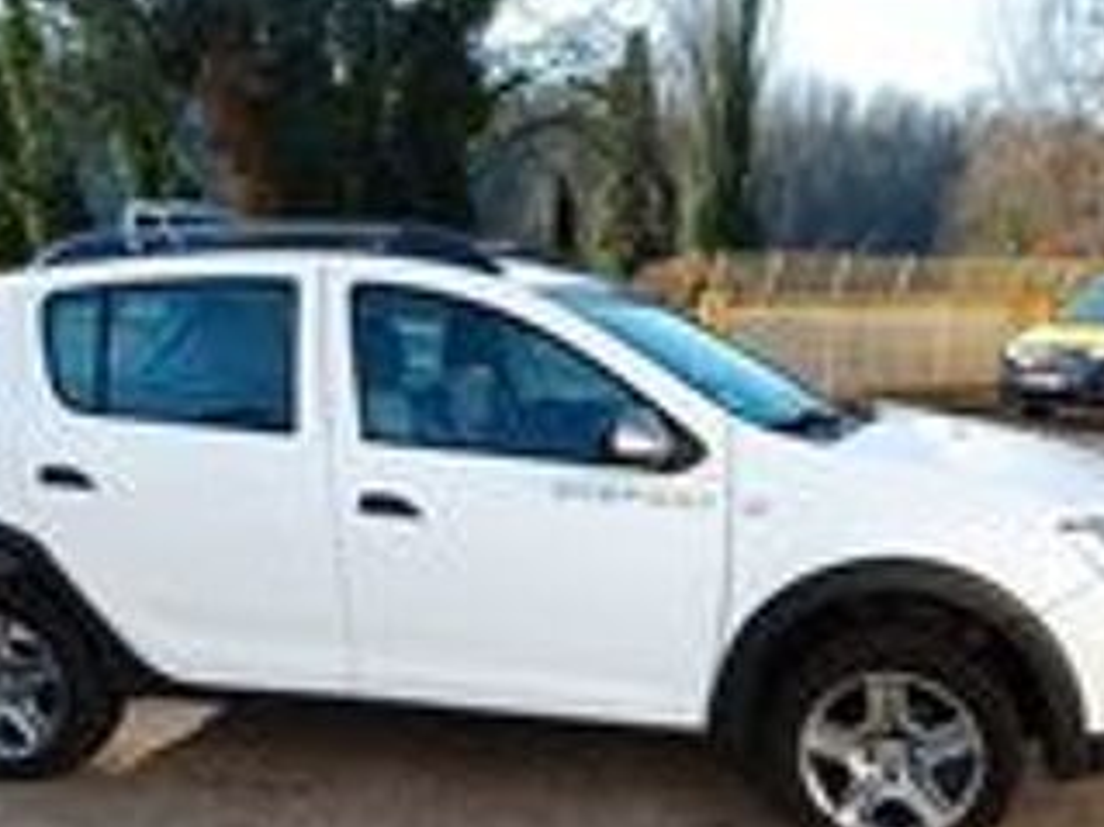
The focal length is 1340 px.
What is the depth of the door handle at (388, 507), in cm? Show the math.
Edge pixels: (356, 501), (420, 508)
True span ≈ 16.8 cm
Span in pixels = √((420 − 356)² + (508 − 501)²) = 64 px
Depth = focal length × true span / span in pixels = 1340 × 16.8 / 64 = 351.8 cm
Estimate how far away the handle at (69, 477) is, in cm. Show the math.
Edge pixels: (37, 474), (95, 483)
True span ≈ 16.4 cm
Span in pixels = √((95 − 37)² + (483 − 474)²) = 59 px
Depth = focal length × true span / span in pixels = 1340 × 16.4 / 59 = 372.5 cm
